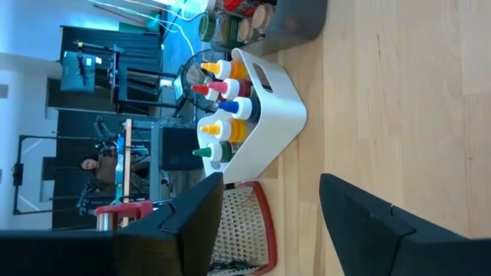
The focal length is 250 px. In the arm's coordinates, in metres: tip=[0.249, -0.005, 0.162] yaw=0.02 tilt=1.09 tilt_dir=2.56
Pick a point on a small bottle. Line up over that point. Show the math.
Small bottle: pixel (244, 107)
Spot straight below the gripper: (443, 183)
Gap right in the picture ≈ -0.156 m
Gap up in the picture ≈ 0.091 m
Picture right, in the arm's axes = (cos(yaw), sin(yaw)) = (cos(0.02), sin(0.02)) = (1.000, 0.020)
Picture up, in the arm's axes = (-sin(yaw), cos(yaw)) = (-0.020, 1.000)
Move = gap right × picture right + gap up × picture up = -0.156 × (1.000, 0.020) + 0.091 × (-0.020, 1.000) = (-0.158, 0.088) m
Goal = tip + move = (0.249, -0.005) + (-0.158, 0.088) = (0.091, 0.083) m
Distance to move = √((-0.158)² + 0.088²) = 0.181 m
Lined up before moving (within 0.02 m)? 0.181 ≥ 0.02, so no
